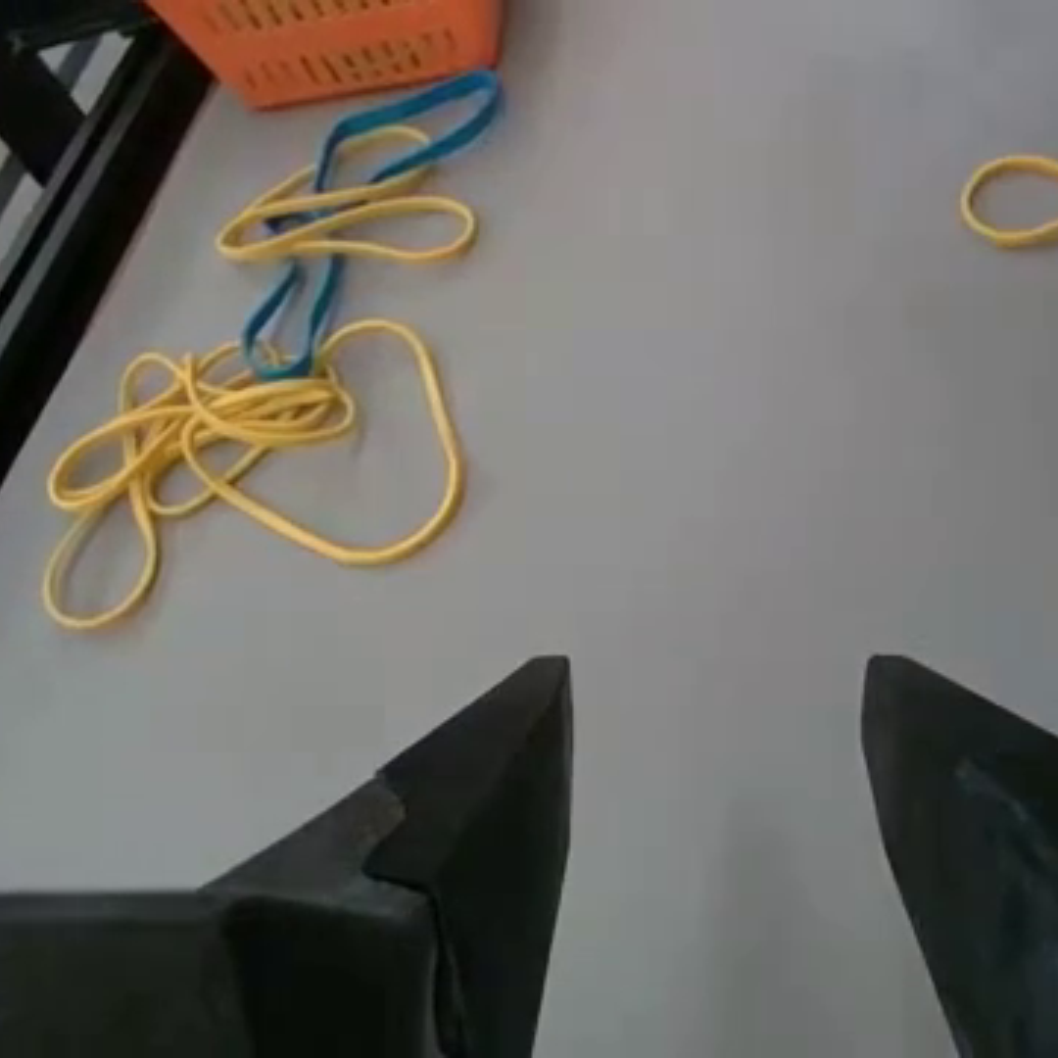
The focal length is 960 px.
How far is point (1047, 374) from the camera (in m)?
0.22
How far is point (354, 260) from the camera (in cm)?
28.2
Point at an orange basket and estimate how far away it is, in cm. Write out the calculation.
Pixel: (289, 48)
Endpoints: (198, 54), (495, 54)
Size in the image = 495 - 198 = 297 px
True size ≈ 9.6 cm
Distance = focal length × true size / size in the image = 960 × 9.6 / 297 = 31.0 cm
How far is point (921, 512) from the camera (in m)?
0.20
